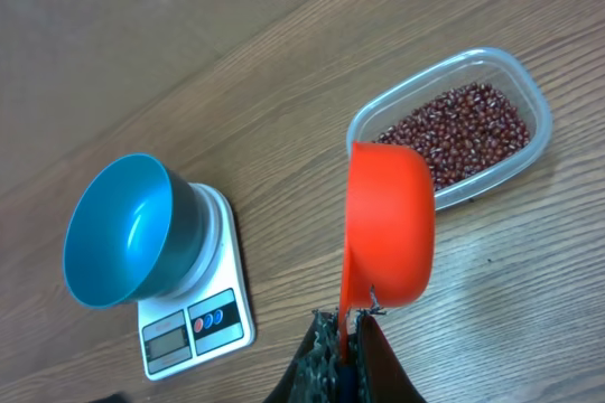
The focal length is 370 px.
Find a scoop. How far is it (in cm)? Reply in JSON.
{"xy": [391, 195], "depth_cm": 9.6}
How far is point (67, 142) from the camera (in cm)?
64.9
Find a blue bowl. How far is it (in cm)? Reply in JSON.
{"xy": [135, 234], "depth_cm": 45.3}
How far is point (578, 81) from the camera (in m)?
0.335
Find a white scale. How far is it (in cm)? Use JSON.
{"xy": [196, 326], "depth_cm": 40.5}
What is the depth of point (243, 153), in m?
0.485
